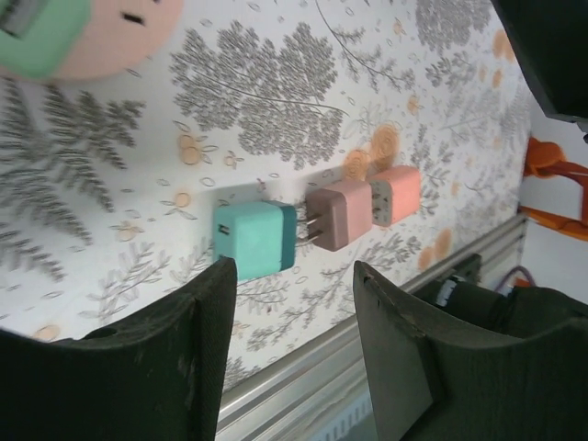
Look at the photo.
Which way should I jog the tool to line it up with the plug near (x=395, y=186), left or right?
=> right
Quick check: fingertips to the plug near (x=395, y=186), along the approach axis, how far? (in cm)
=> 12.3
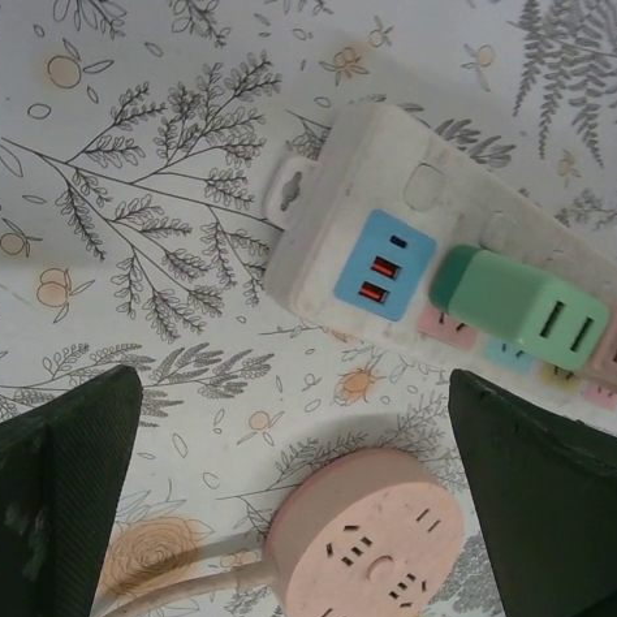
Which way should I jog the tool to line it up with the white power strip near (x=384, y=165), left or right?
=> right
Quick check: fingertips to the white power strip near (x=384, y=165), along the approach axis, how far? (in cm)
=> 6.6
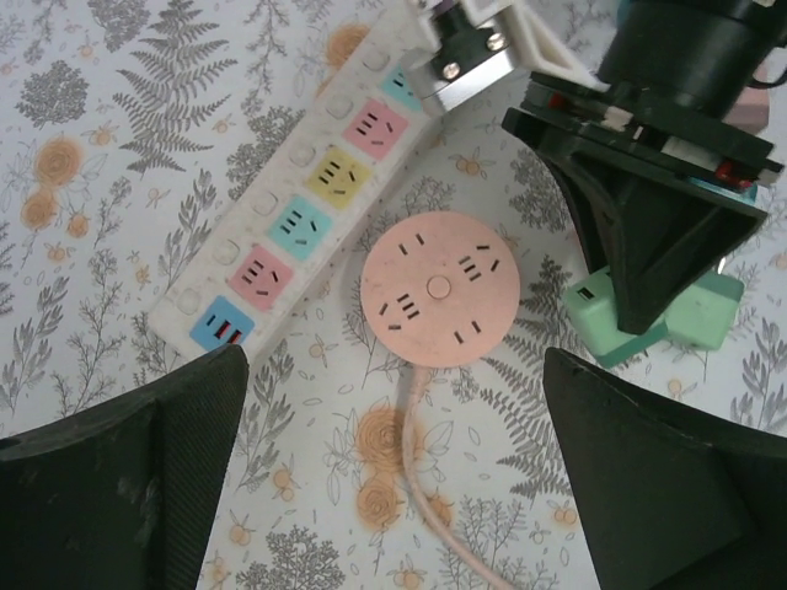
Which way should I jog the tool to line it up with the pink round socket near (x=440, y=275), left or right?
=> right
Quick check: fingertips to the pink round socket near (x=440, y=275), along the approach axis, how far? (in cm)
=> 12.5
